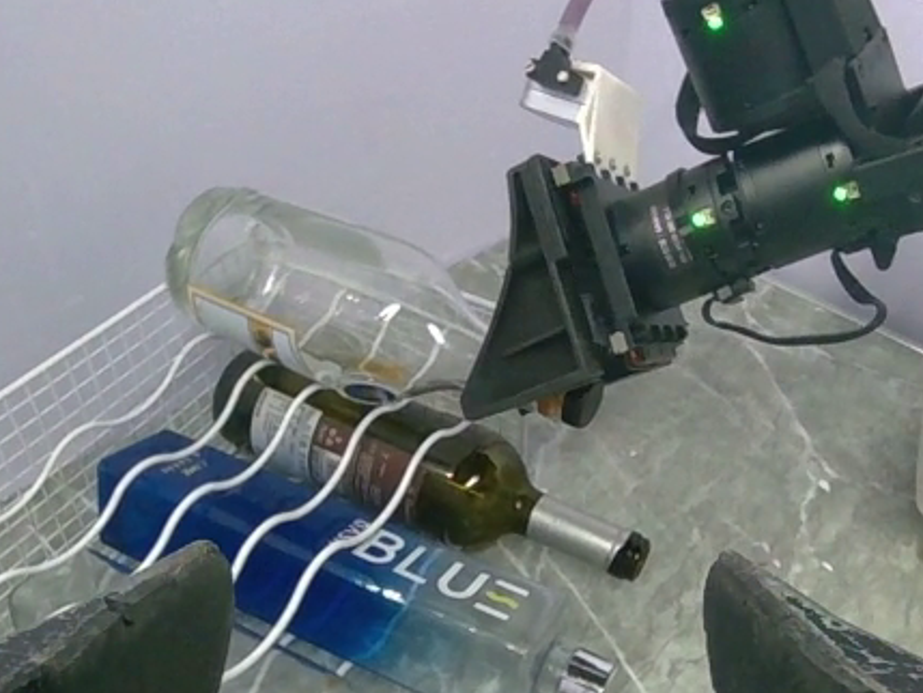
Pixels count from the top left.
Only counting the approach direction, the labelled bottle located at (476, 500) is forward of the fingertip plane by 0.246 m.
